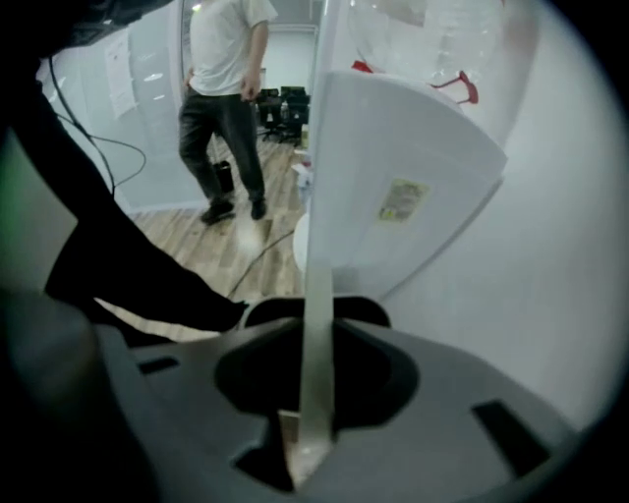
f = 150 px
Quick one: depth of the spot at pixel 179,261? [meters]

0.806 meters.

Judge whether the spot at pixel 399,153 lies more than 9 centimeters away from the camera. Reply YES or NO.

YES.

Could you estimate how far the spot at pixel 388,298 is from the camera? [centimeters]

44.0 centimeters.

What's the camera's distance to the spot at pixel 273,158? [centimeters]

201.3 centimeters.

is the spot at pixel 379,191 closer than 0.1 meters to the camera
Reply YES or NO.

NO.

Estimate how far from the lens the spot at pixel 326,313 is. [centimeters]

10.9 centimeters.

